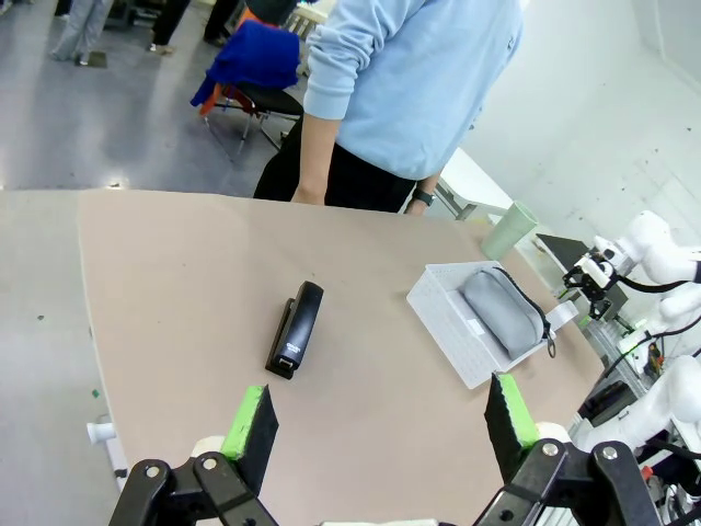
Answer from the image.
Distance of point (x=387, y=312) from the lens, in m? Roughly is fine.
0.6

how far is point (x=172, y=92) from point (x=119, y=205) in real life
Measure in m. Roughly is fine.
2.6

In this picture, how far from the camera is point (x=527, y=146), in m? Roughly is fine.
2.9

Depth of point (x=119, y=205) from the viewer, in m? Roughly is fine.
0.5

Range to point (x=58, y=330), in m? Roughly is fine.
1.0

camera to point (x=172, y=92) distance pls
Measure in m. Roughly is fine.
2.5

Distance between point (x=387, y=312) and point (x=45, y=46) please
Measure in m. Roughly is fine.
3.3

